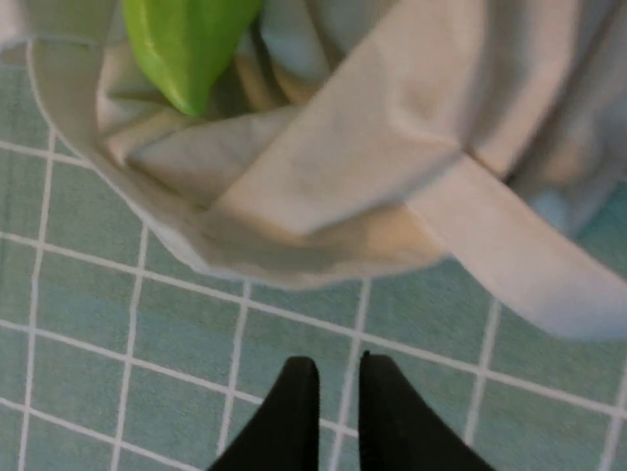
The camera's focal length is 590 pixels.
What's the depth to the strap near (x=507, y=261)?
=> 7.3 in
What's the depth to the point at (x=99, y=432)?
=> 11.6 in
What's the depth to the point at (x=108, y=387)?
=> 11.4 in
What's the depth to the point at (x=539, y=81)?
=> 7.5 in
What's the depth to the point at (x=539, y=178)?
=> 8.2 in
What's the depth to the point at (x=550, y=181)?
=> 8.0 in
